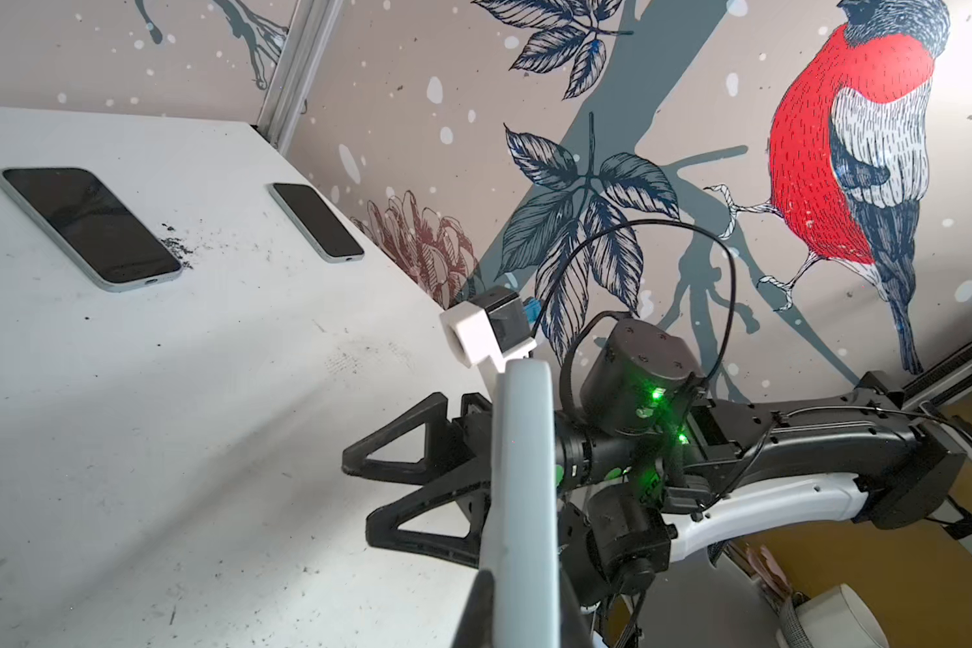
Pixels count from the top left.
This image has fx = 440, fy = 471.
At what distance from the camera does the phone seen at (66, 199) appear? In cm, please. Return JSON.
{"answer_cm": 43}
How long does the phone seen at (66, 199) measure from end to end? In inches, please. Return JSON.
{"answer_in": 6}
